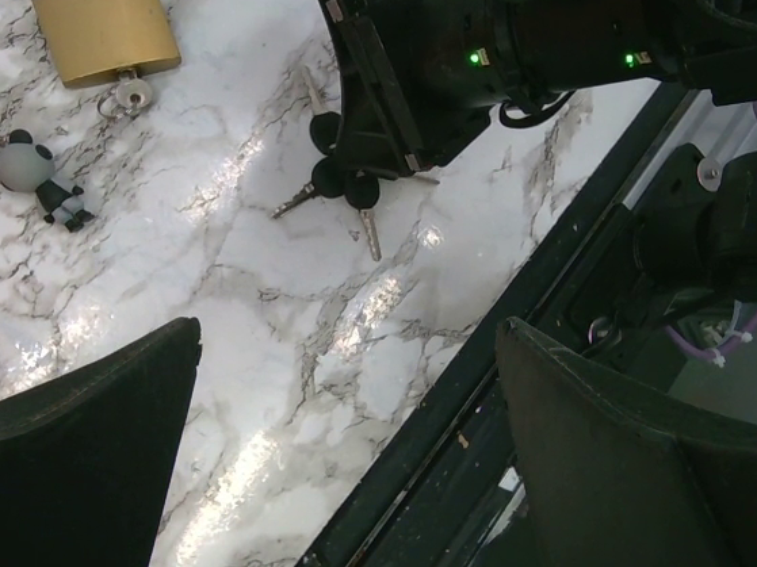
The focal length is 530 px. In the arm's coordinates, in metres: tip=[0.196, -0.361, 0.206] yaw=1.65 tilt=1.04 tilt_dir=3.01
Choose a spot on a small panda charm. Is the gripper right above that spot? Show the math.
Small panda charm: at (23, 167)
Spot straight below the gripper: (257, 331)
Offset right in the picture: about -0.127 m
Offset up in the picture: about 0.085 m
Picture right, in the arm's axes = (cos(yaw), sin(yaw)) = (cos(1.65), sin(1.65)) = (-0.079, 0.997)
Picture up, in the arm's axes = (-sin(yaw), cos(yaw)) = (-0.997, -0.079)
Move = offset right * picture right + offset up * picture up = -0.127 * (-0.079, 0.997) + 0.085 * (-0.997, -0.079) = (-0.075, -0.133) m
New position = tip + move = (0.196, -0.361) + (-0.075, -0.133) = (0.121, -0.494) m
Length of the move = sqrt((-0.075)^2 + (-0.133)^2) = 0.153 m
Lined up (within 0.02 m)? 0.153 >= 0.02, so no
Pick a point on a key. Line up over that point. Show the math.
Key: at (360, 187)
Spot straight below the gripper: (257, 331)
Offset right in the picture: about 0.062 m
Offset up in the picture: about 0.093 m
Picture right, in the arm's axes = (cos(yaw), sin(yaw)) = (cos(1.65), sin(1.65)) = (-0.079, 0.997)
Picture up, in the arm's axes = (-sin(yaw), cos(yaw)) = (-0.997, -0.079)
Move = offset right * picture right + offset up * picture up = 0.062 * (-0.079, 0.997) + 0.093 * (-0.997, -0.079) = (-0.098, 0.054) m
New position = tip + move = (0.196, -0.361) + (-0.098, 0.054) = (0.098, -0.307) m
Length of the move = sqrt((-0.098)^2 + 0.054^2) = 0.112 m
Lined up before the move (within 0.02 m)? 0.112 >= 0.02, so no
